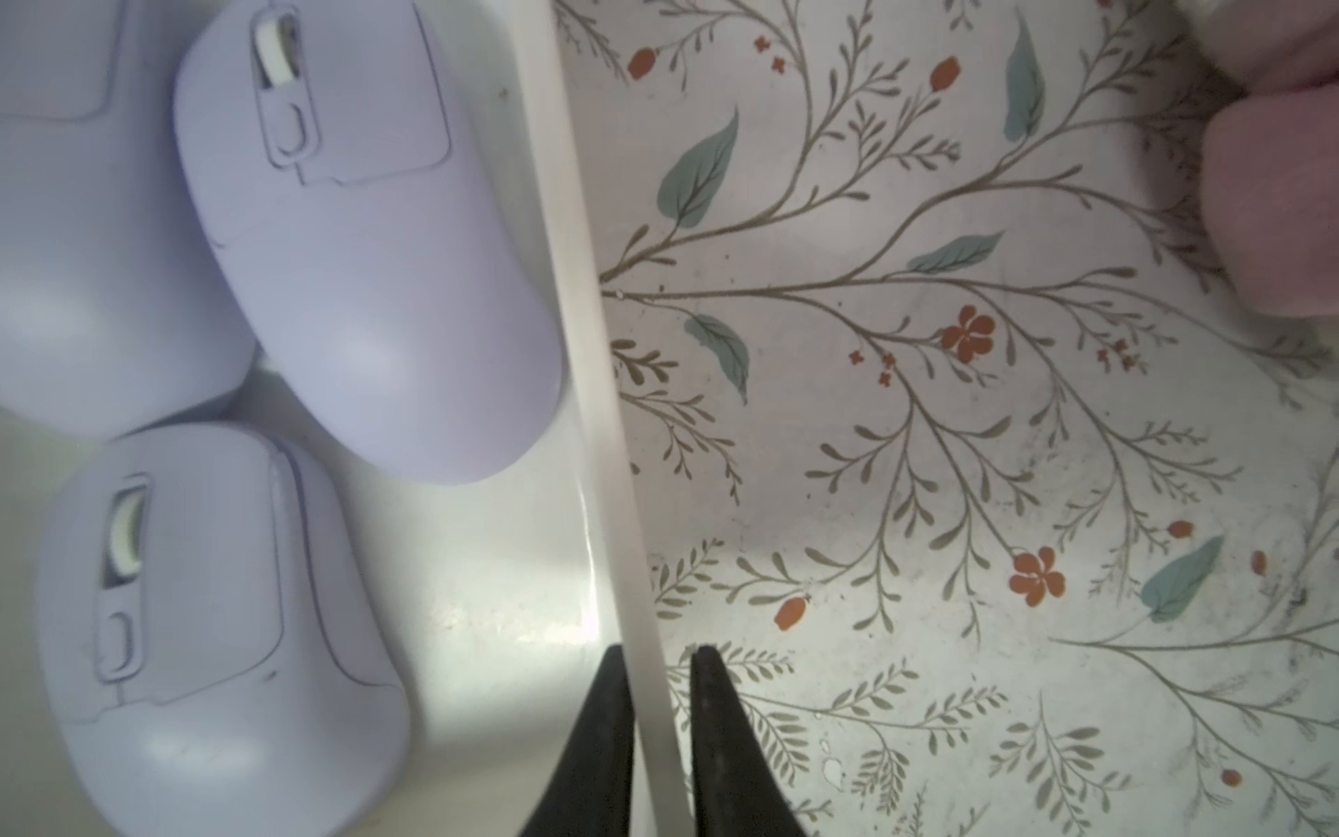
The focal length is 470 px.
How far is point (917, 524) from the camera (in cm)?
14.5
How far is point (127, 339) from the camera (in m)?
0.092
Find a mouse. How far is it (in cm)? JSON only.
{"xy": [397, 312], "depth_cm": 9.7}
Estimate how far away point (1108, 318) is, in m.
0.142
